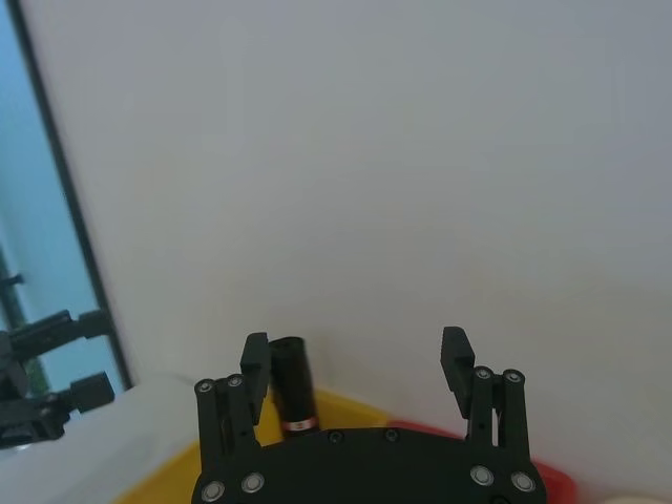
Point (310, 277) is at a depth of 18.9 inches.
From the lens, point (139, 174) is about 25.0 inches away.
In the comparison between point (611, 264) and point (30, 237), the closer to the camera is point (611, 264).
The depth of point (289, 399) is 17.1 inches.
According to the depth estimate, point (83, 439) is 23.4 inches from the camera.
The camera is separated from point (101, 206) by 28.9 inches.
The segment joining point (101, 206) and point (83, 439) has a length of 15.2 inches.
